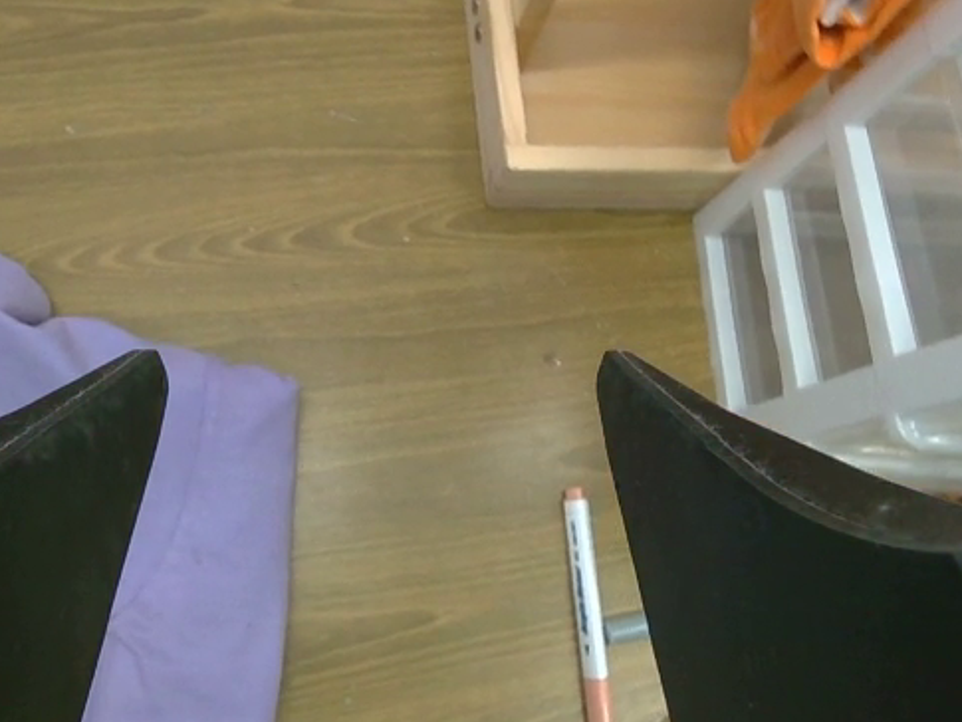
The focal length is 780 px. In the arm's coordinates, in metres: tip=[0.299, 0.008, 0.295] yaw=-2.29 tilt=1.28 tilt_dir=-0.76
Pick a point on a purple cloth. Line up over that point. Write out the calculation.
Purple cloth: at (191, 540)
Where the gripper would land: (323, 517)
Gap right in the image: about -0.062 m
Gap up in the image: about -0.014 m
Image right, in the arm's axes = (cos(yaw), sin(yaw)) = (cos(-2.29), sin(-2.29)) = (-0.659, -0.752)
Image up, in the arm's axes = (-sin(yaw), cos(yaw)) = (0.752, -0.659)
Move = gap right * image right + gap up * image up = -0.062 * (-0.659, -0.752) + (-0.014) * (0.752, -0.659) = (0.030, 0.056) m
New position = tip + move = (0.299, 0.008) + (0.030, 0.056) = (0.329, 0.064) m
Length of the move = sqrt(0.030^2 + 0.056^2) = 0.064 m
Lined up before the move (within 0.02 m)? 0.064 >= 0.02, so no
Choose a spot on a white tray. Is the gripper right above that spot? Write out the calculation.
White tray: at (853, 211)
Where the gripper would land: (323, 517)
Gap right in the image: about 0.225 m
Gap up in the image: about 0.120 m
Image right, in the arm's axes = (cos(yaw), sin(yaw)) = (cos(-2.29), sin(-2.29)) = (-0.659, -0.752)
Image up, in the arm's axes = (-sin(yaw), cos(yaw)) = (0.752, -0.659)
Move = gap right * image right + gap up * image up = 0.225 * (-0.659, -0.752) + 0.120 * (0.752, -0.659) = (-0.058, -0.248) m
New position = tip + move = (0.299, 0.008) + (-0.058, -0.248) = (0.241, -0.240) m
Length of the move = sqrt((-0.058)^2 + (-0.248)^2) = 0.255 m
Lined up (within 0.02 m)? 0.255 >= 0.02, so no
